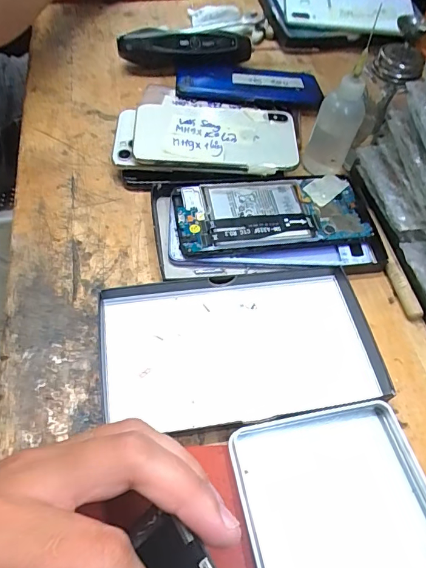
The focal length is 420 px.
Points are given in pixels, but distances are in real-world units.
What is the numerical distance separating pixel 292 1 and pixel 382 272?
1.116 feet

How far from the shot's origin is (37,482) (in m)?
0.162

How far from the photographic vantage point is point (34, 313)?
11.36 inches

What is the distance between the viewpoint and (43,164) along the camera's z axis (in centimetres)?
36.8

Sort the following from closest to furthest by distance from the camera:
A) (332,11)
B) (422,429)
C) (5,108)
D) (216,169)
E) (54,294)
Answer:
1. (422,429)
2. (54,294)
3. (216,169)
4. (332,11)
5. (5,108)

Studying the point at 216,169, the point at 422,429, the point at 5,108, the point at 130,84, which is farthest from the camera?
the point at 5,108

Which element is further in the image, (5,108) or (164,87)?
(5,108)

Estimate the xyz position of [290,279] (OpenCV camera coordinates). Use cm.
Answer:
(5.8, -0.3, 31.6)

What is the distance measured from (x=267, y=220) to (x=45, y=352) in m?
0.185

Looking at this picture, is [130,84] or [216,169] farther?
[130,84]

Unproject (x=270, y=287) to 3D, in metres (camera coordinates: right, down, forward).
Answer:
(0.042, 0.003, 0.313)

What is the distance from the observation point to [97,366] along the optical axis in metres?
0.273

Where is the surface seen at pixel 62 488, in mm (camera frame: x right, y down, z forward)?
(-57, 78, 162)

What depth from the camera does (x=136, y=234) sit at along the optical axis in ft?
1.101

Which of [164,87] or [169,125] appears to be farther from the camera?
[164,87]

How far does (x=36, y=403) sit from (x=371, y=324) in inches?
9.06

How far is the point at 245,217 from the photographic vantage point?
32.7 cm

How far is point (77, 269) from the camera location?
1.018 ft

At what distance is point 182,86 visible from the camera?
410 mm

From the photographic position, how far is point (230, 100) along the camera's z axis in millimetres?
412

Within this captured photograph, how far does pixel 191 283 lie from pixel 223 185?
0.314ft

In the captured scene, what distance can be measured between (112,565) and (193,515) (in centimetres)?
3.2

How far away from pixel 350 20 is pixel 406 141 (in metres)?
0.251
